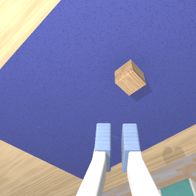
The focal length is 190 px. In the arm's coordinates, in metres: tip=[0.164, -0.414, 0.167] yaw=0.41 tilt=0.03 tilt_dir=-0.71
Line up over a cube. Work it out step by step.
Cube: pixel (129, 77)
Spot straight below the gripper: (112, 30)
Offset right in the picture ≈ 0.021 m
Offset up in the picture ≈ -0.046 m
Picture right, in the arm's axes = (cos(yaw), sin(yaw)) = (cos(0.41), sin(0.41)) = (0.917, 0.399)
Picture up, in the arm's axes = (-sin(yaw), cos(yaw)) = (-0.399, 0.917)
Move = offset right · picture right + offset up · picture up = 0.021 · (0.917, 0.399) + (-0.046) · (-0.399, 0.917) = (0.038, -0.034) m
Target = tip + move = (0.164, -0.414) + (0.038, -0.034) = (0.202, -0.448) m
Length of the move = √(0.038² + (-0.034)²) = 0.051 m
Already lined up (within 0.02 m)? 0.051 ≥ 0.02, so no
